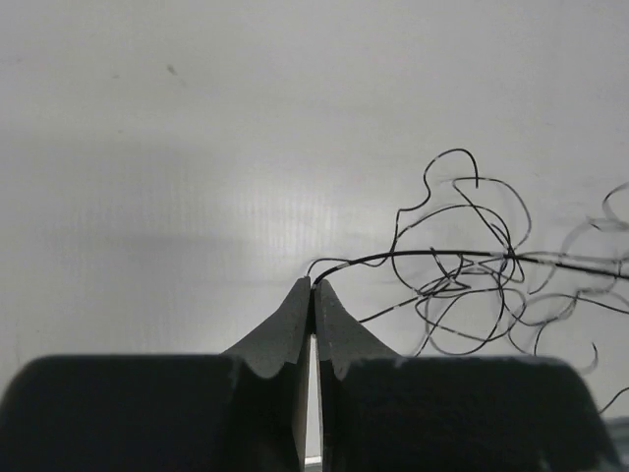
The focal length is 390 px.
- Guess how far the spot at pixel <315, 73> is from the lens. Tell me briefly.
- Looks like 26.4 cm.
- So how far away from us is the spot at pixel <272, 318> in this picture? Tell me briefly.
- 10.0 cm.
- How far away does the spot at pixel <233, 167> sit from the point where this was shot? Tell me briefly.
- Somewhere near 25.9 cm.
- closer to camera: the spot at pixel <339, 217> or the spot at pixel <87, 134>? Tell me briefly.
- Pretty sure it's the spot at pixel <87, 134>.
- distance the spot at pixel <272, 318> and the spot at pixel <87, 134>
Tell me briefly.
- Approximately 20.5 cm.
